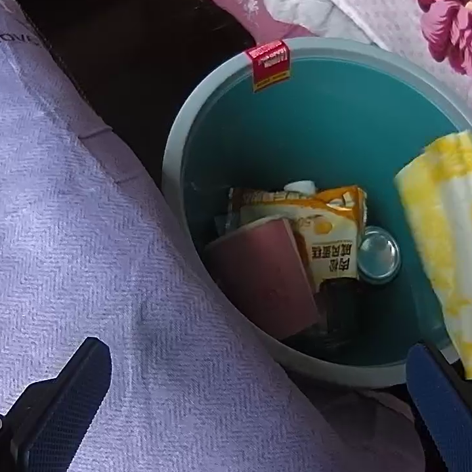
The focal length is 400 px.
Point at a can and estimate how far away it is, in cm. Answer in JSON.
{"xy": [378, 256], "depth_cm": 37.1}
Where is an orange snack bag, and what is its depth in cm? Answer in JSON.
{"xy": [320, 230], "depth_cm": 33.3}
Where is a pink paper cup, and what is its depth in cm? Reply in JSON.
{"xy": [264, 276], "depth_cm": 29.7}
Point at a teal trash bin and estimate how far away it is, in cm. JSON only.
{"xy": [333, 119], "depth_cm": 32.6}
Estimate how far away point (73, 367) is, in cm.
9.3
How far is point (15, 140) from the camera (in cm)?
15.5
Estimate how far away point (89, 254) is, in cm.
14.3
